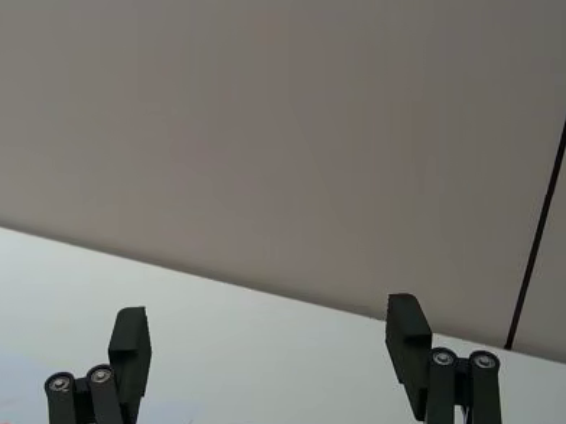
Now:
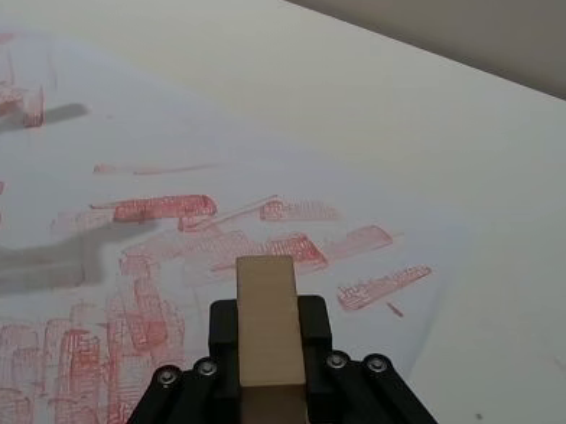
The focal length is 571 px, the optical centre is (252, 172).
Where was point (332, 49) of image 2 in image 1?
[118, 288]
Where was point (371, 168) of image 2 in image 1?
hidden
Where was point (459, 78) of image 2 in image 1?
[208, 295]
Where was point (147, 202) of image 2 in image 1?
out of view
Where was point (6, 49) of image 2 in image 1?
out of view
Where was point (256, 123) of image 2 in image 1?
[52, 359]
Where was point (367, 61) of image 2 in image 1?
[142, 293]
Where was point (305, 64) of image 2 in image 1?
[95, 304]
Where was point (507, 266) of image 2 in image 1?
out of view
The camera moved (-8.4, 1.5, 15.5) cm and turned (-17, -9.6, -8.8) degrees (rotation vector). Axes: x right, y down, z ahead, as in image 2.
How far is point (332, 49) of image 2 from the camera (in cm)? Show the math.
In image 1: (118, 288)
Lens distortion: small
Corrected for the turn = (118, 288) rotated by (17, 9.6, 8.8) degrees = (215, 103)
Shift in x = 215 - 332 = -117 px
Pixels from centre = 215 - 252 = -37 px
Depth = (focal length * move right - pixels from centre * move ahead) / shift = (571 * (-8.4) - (-37) * 15.5) / (-117) = (-4796.4 - (-573.5)) / (-117) = -4222.9 / (-117) = 36.1 cm
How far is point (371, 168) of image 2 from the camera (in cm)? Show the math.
In image 1: hidden, so can't triangulate
Depth by eye ~ 27.5 cm
